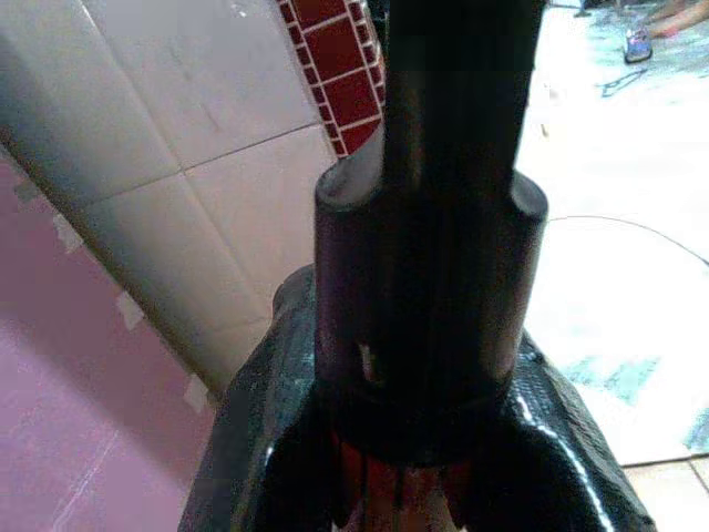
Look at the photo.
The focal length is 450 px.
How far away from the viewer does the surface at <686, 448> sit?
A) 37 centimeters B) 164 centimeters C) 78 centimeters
C
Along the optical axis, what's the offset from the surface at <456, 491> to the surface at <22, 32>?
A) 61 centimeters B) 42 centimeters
B
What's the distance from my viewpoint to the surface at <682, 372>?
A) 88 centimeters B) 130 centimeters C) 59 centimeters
A
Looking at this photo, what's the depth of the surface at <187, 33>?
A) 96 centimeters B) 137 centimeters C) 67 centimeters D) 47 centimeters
D
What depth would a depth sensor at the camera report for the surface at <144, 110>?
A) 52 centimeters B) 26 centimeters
A
